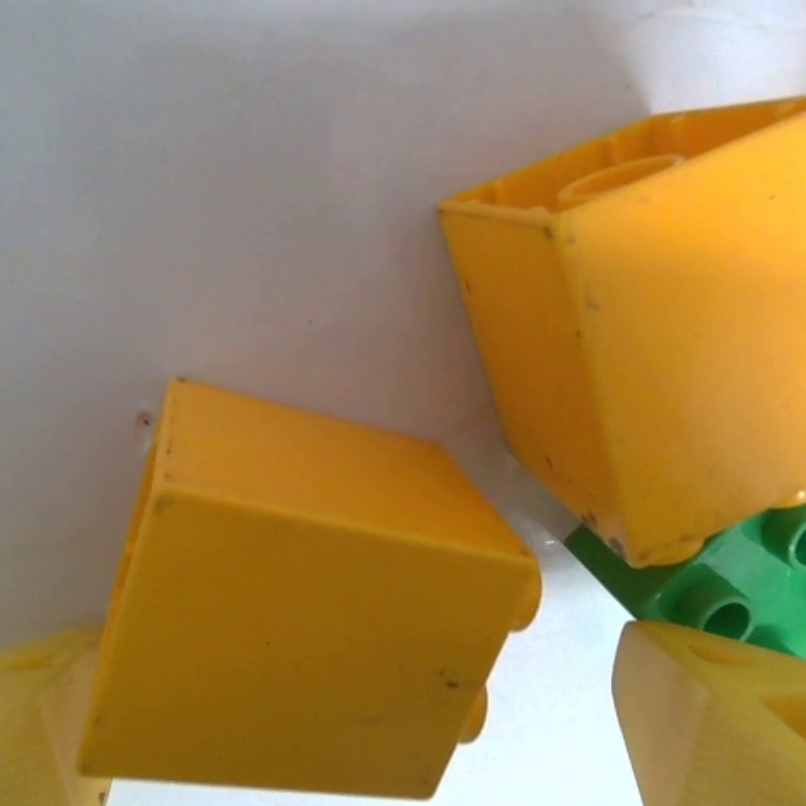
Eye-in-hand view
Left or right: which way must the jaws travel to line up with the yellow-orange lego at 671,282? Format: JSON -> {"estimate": "right"}
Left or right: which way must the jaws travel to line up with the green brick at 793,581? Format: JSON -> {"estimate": "right"}
